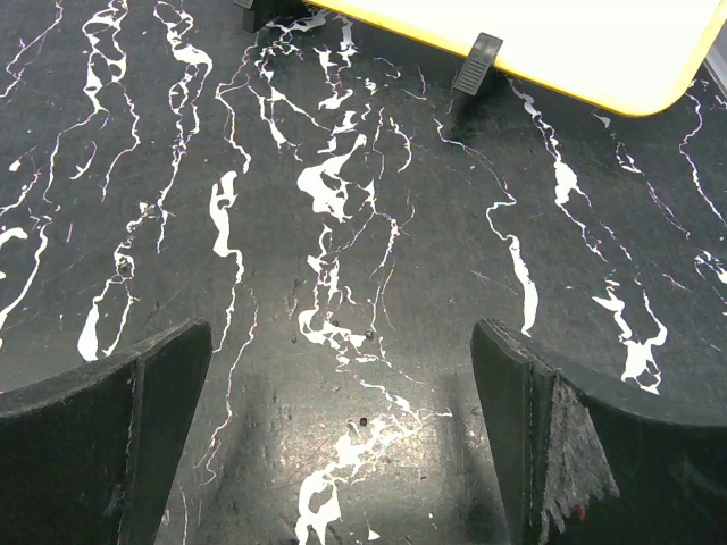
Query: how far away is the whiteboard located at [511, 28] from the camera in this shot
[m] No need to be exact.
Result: 0.23 metres
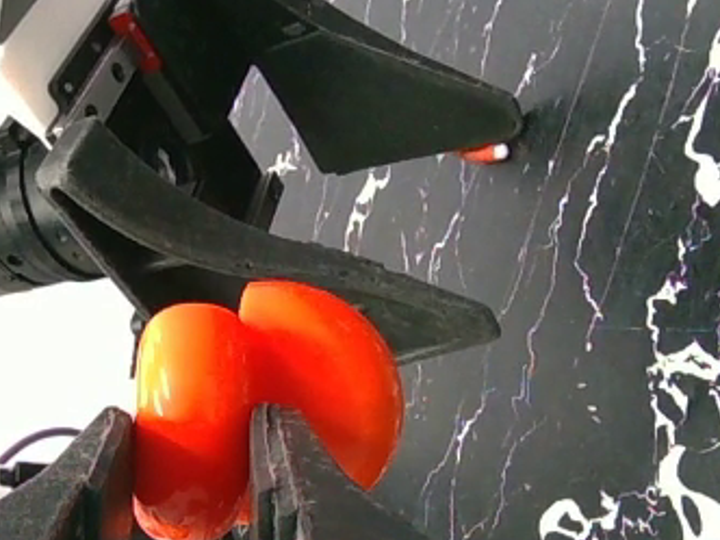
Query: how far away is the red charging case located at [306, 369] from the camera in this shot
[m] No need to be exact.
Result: 0.15 metres
